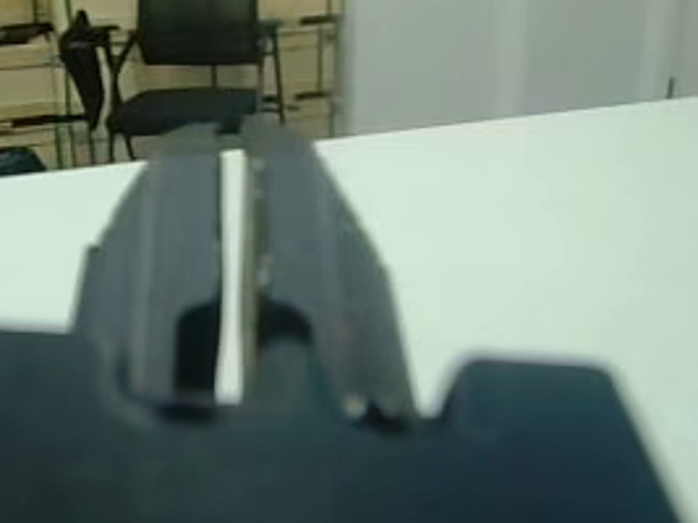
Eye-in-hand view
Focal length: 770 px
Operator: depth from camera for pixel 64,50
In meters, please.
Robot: 2.28 meters
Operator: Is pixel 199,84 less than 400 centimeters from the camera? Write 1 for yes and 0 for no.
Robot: 1
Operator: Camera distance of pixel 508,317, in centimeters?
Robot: 40 centimeters
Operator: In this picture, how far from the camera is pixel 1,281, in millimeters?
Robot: 428 millimeters
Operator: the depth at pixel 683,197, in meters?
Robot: 0.57 meters
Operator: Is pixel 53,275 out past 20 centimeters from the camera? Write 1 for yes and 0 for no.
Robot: 1
